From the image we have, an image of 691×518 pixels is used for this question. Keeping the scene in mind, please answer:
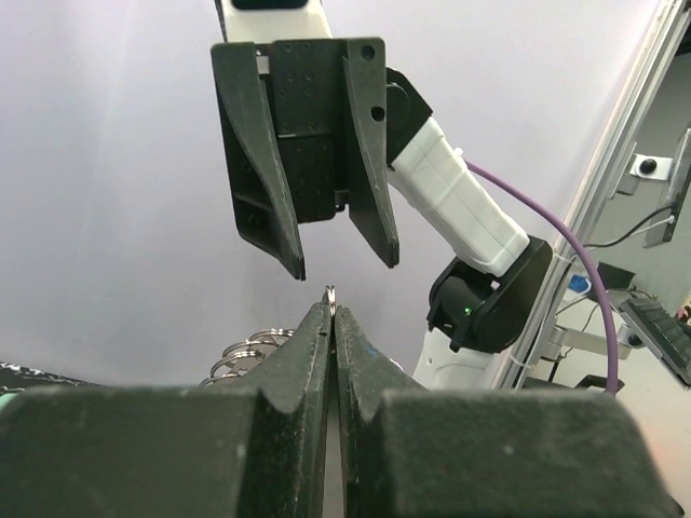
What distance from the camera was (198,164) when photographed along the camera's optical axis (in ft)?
2.242

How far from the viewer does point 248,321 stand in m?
0.756

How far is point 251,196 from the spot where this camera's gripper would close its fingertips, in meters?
0.103

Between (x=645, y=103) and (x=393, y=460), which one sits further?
(x=645, y=103)

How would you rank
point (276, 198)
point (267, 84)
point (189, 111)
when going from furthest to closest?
1. point (189, 111)
2. point (267, 84)
3. point (276, 198)

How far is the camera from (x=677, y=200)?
2.182ft

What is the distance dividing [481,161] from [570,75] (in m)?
0.198

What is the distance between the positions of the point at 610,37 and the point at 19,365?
1143 mm

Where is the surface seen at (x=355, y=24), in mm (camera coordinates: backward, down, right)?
(-653, -371, 28)

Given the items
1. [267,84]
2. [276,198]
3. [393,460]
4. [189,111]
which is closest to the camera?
[393,460]

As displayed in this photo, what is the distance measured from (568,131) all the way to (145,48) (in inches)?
27.40

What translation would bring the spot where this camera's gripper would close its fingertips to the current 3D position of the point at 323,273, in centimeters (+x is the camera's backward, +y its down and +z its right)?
(-59.7, 0.1, -2.3)

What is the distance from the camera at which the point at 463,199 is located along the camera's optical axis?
39.1cm

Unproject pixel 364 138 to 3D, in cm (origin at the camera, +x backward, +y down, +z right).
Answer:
(-21.1, -6.2, 1.3)

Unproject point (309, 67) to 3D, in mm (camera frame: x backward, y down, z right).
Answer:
(-221, -102, -15)

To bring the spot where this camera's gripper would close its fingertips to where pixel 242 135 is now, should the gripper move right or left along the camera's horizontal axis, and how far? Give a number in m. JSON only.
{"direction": "left", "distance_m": 0.043}

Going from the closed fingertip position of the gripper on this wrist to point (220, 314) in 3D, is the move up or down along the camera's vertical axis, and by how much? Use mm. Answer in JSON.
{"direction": "down", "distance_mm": 74}

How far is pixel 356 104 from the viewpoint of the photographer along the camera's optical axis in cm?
21.5

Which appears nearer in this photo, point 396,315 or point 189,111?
point 189,111

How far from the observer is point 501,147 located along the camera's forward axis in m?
0.711

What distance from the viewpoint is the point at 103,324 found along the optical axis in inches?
29.09

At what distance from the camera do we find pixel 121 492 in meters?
0.029

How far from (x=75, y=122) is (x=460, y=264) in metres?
0.622

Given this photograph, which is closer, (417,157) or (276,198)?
(276,198)

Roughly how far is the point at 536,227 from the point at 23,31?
0.876 m

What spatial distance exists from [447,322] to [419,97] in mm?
247

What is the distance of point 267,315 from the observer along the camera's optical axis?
2.482ft
